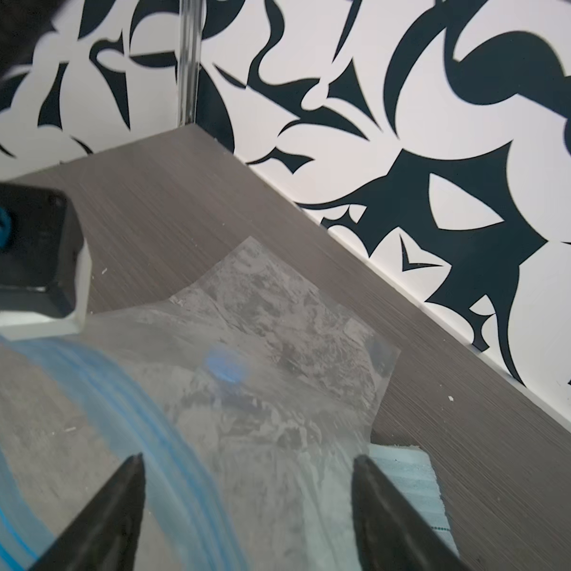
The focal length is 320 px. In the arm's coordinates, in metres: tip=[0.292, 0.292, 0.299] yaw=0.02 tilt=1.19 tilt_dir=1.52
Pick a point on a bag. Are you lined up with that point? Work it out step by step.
Bag: pixel (259, 321)
Where the gripper would land, going straight down: (204, 550)
Error right in the image ≈ 0.051 m
Error up in the image ≈ 0.247 m
Image right, in the arm's axes = (cos(yaw), sin(yaw)) = (cos(0.02), sin(0.02)) = (1.000, 0.020)
Image up, in the arm's axes = (-sin(yaw), cos(yaw)) = (-0.020, 1.000)
Move = error right × image right + error up × image up = 0.051 × (1.000, 0.020) + 0.247 × (-0.020, 1.000) = (0.046, 0.248) m
New position = tip + move = (0.292, 0.292) + (0.046, 0.248) = (0.338, 0.540) m
Distance to move = √(0.046² + 0.248²) = 0.252 m
Lined up (within 0.02 m)? 0.252 ≥ 0.02, so no
